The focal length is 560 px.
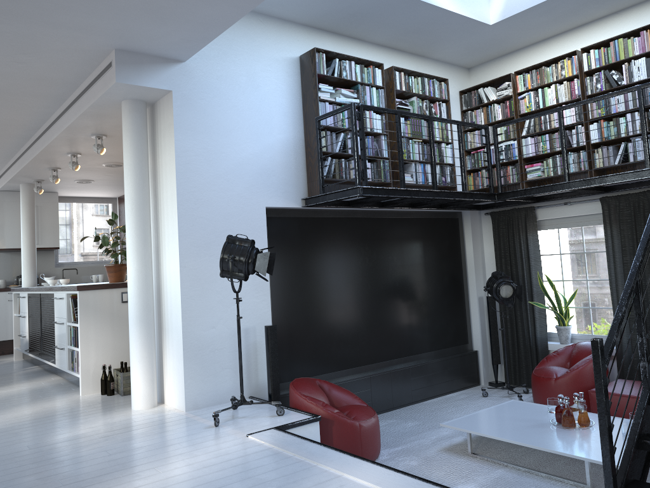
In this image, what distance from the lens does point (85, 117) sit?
6068mm

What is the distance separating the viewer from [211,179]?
5530 mm

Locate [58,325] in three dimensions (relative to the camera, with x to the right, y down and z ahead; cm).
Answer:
(-331, 128, 698)

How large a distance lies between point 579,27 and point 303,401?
219 inches

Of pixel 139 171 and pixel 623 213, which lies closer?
pixel 139 171

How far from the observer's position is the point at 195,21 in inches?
182

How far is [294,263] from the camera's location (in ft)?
20.3

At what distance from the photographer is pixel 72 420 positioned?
5.06 metres

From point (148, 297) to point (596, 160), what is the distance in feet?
17.0

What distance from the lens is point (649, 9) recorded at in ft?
20.8

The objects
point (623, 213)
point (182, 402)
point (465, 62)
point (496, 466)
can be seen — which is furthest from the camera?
point (465, 62)

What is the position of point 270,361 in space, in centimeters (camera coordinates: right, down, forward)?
(-54, 136, 549)

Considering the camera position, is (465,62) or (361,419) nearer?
(361,419)

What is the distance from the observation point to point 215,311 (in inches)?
213

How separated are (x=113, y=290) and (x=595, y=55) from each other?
6206mm

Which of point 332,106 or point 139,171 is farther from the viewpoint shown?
point 332,106

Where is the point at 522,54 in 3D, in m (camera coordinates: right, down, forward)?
(2.66, -2.24, 7.59)

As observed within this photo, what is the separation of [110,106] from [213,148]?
46.9 inches

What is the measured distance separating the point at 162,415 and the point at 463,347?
4.32 meters

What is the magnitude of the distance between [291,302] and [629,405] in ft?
11.5

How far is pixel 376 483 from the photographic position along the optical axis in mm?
3174

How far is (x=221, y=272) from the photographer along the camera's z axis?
486 cm

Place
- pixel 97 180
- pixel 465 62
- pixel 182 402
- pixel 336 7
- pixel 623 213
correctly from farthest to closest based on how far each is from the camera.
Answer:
pixel 97 180, pixel 465 62, pixel 623 213, pixel 336 7, pixel 182 402
